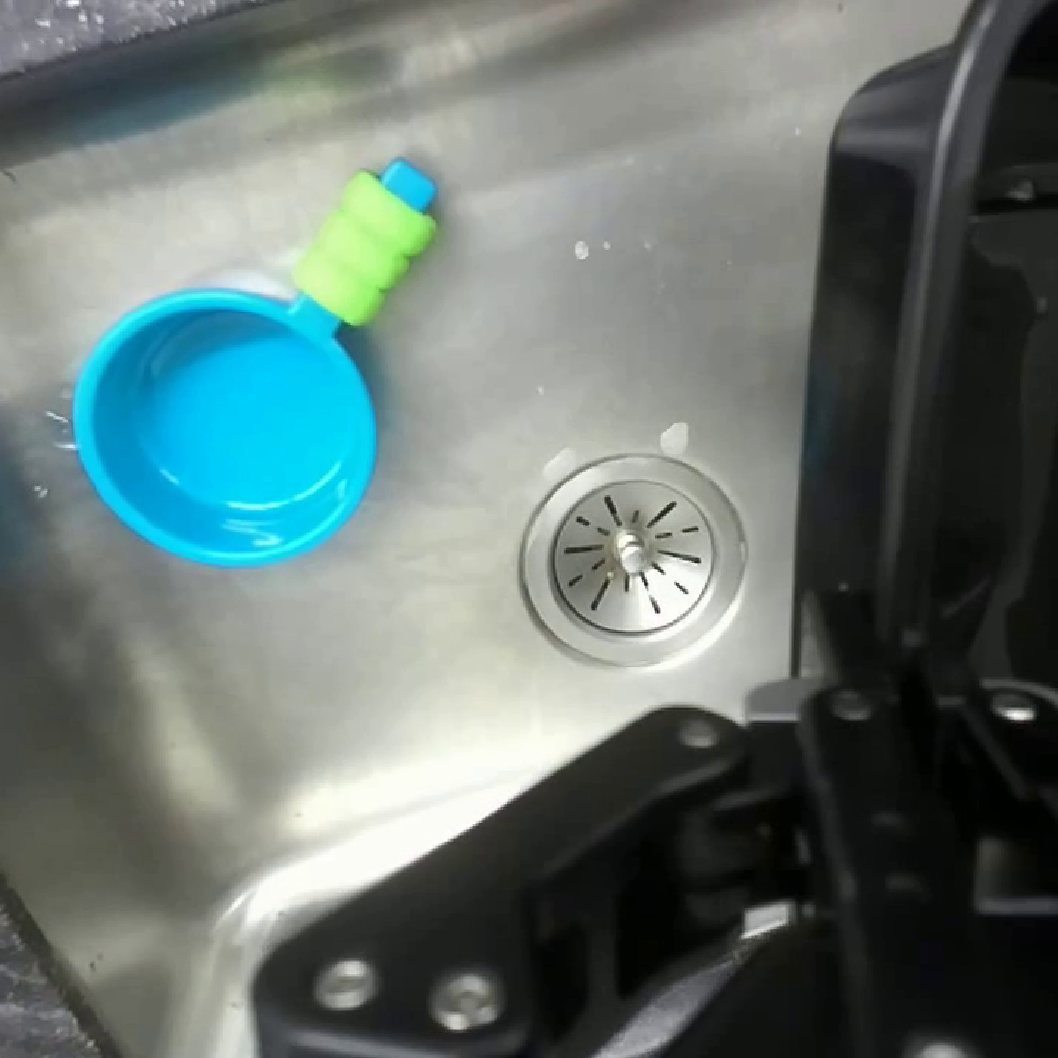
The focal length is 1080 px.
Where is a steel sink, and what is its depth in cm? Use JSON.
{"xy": [451, 616], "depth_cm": 54.5}
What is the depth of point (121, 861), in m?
0.49
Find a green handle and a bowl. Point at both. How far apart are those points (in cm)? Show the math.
Green handle: pixel (365, 250), depth ≈ 41.9 cm
Bowl: pixel (229, 432), depth ≈ 48.1 cm
Difference in the image plane ≈ 10.2 cm
Depth difference = 48.1 - 41.9 = 6.2 cm
Distance = √(difference in the image plane² + depth difference²) = √(10.2² + 6.2²) = 11.9 cm
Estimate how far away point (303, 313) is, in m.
0.43
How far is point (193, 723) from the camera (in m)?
0.54
